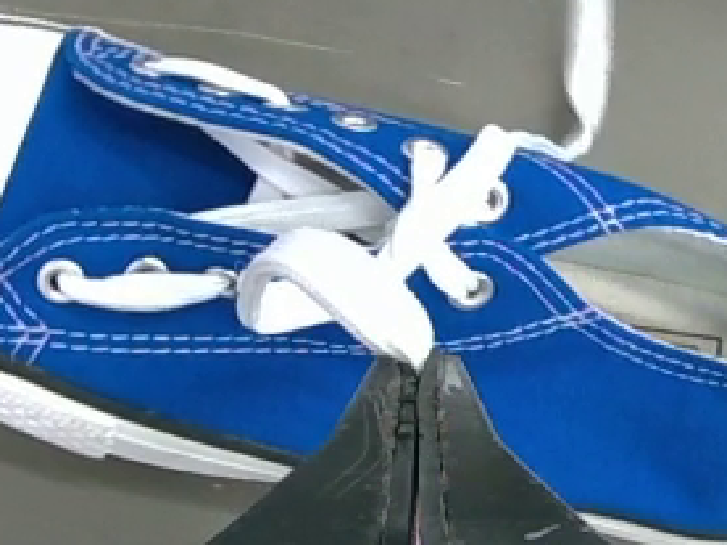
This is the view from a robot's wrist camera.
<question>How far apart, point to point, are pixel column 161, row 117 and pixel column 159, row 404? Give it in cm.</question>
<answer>6.2 centimeters.</answer>
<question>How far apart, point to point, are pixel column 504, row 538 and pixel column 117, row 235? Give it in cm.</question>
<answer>15.1 centimeters.</answer>
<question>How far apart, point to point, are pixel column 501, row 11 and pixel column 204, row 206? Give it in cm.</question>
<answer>12.3 centimeters.</answer>
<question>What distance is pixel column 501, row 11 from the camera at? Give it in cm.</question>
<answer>29.9 centimeters.</answer>
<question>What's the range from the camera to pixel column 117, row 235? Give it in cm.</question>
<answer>21.7 centimeters.</answer>
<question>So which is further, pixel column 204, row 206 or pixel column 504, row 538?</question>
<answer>Pixel column 204, row 206.</answer>
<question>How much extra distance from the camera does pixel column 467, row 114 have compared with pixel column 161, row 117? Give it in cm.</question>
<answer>6.1 centimeters.</answer>
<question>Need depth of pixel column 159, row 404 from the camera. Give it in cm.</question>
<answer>22.1 centimeters.</answer>
